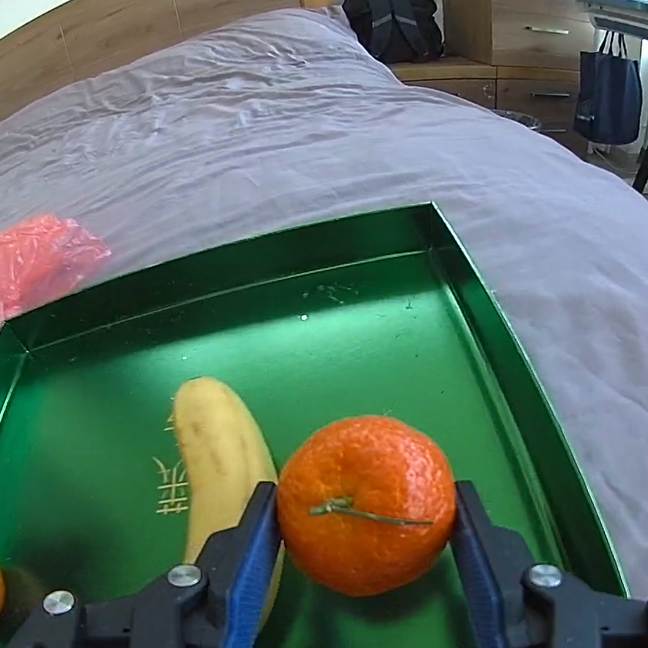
Question: Before the grasp: does the larger mandarin fit within a 20 mm grip aperture? Reply YES or NO.
Answer: NO.

Question: What's the length of the vector from the green tray at column 41, row 391 to the larger mandarin at column 366, row 506?
Answer: Approximately 232 mm.

Question: hey which is further back, the green tray or the yellow banana
Answer: The green tray.

